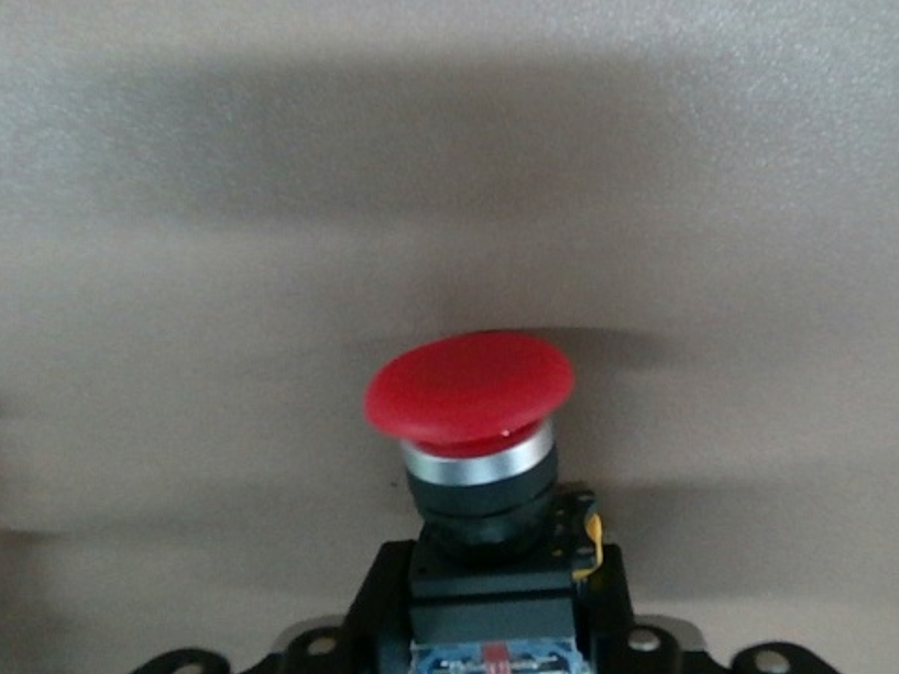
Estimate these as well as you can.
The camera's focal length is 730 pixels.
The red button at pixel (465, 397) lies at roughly 13.0 centimeters from the camera.
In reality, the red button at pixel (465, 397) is 3.9 centimeters wide.
